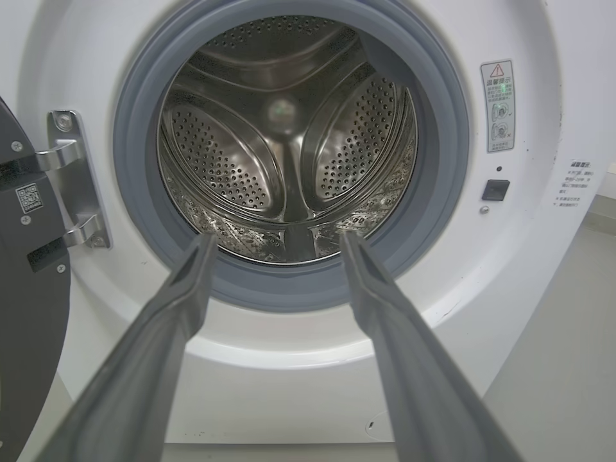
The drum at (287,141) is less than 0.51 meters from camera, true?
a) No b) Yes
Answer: a
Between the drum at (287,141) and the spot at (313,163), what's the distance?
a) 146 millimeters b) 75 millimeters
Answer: b
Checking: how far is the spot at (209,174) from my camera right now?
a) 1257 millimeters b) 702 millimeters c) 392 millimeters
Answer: b
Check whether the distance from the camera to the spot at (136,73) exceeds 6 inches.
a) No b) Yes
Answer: b
